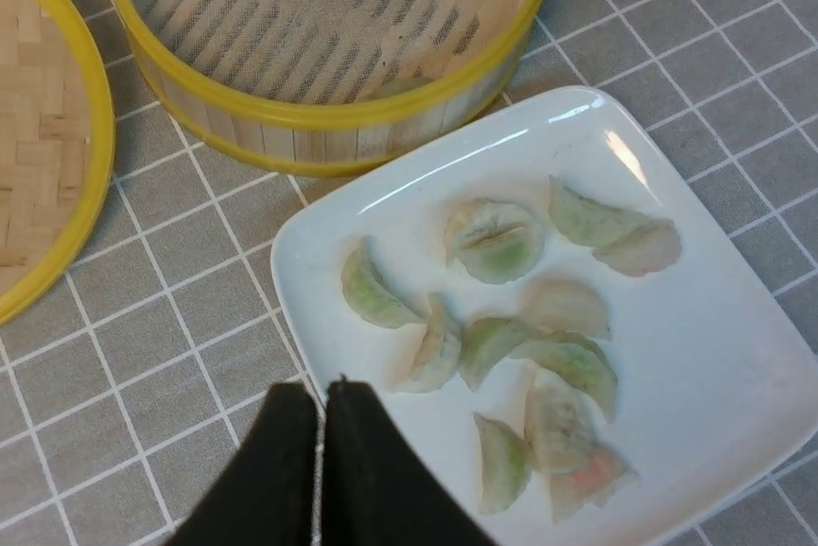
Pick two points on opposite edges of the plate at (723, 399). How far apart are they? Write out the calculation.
Actual size ≈ 23.8 cm
Edges: (403, 156), (686, 527)
Size in the image = √((686 − 403)² + (527 − 156)²) = 467 px
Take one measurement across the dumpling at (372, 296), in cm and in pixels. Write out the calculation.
Actual size ≈ 4.5 cm
Edges: (347, 259), (395, 328)
Size in the image = √((395 − 347)² + (328 − 259)²) = 84 px
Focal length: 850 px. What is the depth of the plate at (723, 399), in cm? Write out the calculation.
Depth = focal length × actual size ÷ size in the image = 850 × 23.8 ÷ 467 = 43.3 cm
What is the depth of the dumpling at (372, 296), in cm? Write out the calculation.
Depth = focal length × actual size ÷ size in the image = 850 × 4.5 ÷ 84 = 45.5 cm
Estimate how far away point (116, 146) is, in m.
0.521
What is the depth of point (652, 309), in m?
0.465
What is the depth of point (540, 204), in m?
0.488
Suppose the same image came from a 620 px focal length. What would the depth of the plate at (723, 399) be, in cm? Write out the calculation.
Depth = focal length × actual size ÷ size in the image = 620 × 23.8 ÷ 467 = 31.6 cm
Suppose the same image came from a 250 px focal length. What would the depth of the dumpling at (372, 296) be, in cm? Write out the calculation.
Depth = focal length × actual size ÷ size in the image = 250 × 4.5 ÷ 84 = 13.4 cm
